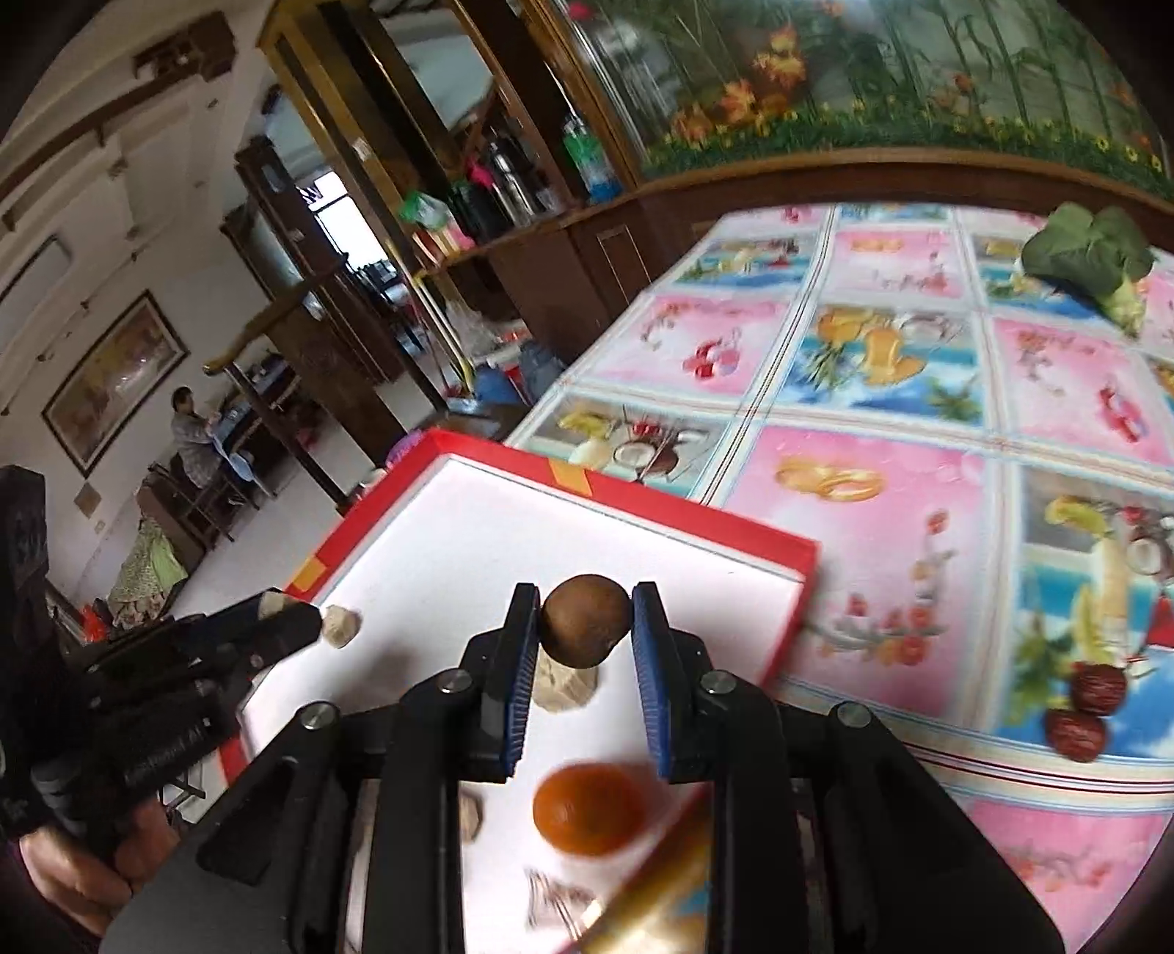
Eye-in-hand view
Measured across, the round brown fruit at <588, 610> comes to twenty-six millimetres.
The distance from the beige chunk at <560, 687> to the round brown fruit at <588, 610> is sixty millimetres.
